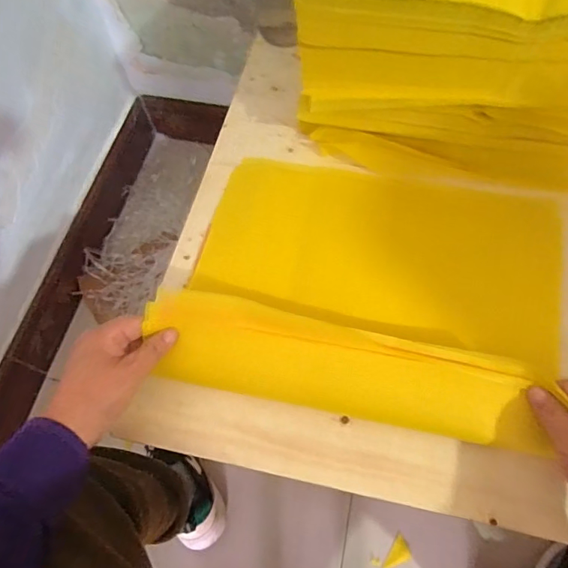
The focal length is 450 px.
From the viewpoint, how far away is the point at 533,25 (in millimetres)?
339

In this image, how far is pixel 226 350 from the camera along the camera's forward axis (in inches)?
15.87

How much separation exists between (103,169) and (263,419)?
72.6cm

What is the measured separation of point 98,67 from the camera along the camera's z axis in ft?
2.904

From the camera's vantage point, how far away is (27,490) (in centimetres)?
32.7

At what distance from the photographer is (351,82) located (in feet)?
1.396

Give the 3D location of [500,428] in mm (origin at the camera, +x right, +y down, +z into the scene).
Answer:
(177, 118, 365)

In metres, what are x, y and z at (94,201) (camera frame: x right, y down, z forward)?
(-0.380, -0.166, 0.930)

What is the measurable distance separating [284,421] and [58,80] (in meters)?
0.729

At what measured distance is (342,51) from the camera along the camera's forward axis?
39.8 cm

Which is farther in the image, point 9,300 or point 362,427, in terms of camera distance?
point 9,300

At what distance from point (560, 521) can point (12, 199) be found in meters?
0.827

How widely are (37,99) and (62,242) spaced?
24.8 cm

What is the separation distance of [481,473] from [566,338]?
0.527 ft

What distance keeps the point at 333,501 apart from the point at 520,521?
426 mm

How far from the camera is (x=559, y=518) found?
1.176ft

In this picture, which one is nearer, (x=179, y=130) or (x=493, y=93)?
(x=493, y=93)

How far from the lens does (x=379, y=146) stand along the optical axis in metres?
0.525

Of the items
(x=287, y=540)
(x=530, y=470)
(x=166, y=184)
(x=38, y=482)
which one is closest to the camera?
(x=38, y=482)

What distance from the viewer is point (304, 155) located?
54.2 cm

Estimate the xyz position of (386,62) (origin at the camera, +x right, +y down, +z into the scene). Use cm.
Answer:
(9.0, -19.5, 39.7)

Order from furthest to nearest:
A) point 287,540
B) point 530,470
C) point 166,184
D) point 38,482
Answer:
point 166,184 → point 287,540 → point 530,470 → point 38,482

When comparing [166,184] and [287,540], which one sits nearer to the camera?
[287,540]
